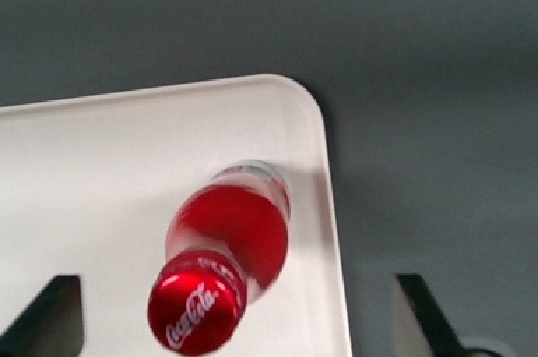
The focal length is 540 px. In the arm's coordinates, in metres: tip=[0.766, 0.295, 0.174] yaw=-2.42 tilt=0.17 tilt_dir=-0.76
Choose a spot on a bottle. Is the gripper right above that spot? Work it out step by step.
Bottle: at (227, 233)
Spot straight below the gripper: (233, 283)
Error right in the picture ~ -0.005 m
Error up in the picture ~ 0.007 m
Picture right, in the arm's axes = (cos(yaw), sin(yaw)) = (cos(-2.42), sin(-2.42)) = (-0.751, -0.661)
Picture up, in the arm's axes = (-sin(yaw), cos(yaw)) = (0.661, -0.751)
Move = error right * picture right + error up * picture up = -0.005 * (-0.751, -0.661) + 0.007 * (0.661, -0.751) = (0.008, -0.002) m
Goal = tip + move = (0.766, 0.295) + (0.008, -0.002) = (0.774, 0.293) m
Length of the move = sqrt(0.008**2 + (-0.002)**2) = 0.008 m
Lined up (within 0.02 m)? 0.008 < 0.02, so yes
